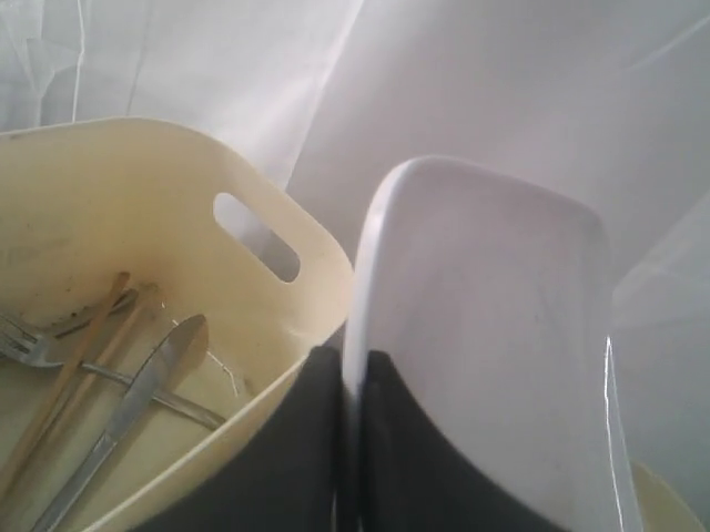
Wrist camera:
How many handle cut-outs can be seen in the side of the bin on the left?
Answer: One handle cut-out can be seen.
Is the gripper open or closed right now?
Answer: The gripper is closed on something.
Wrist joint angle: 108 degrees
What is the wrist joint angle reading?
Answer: The wrist joint angle is 108 degrees.
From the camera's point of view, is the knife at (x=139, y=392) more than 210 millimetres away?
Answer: yes
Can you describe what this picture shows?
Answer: Dark gripper fingers hold a smooth, pale, plate-like object beside a cream-coloured bin with cutlery and wooden sticks in it, against a whitish sheet-like background.
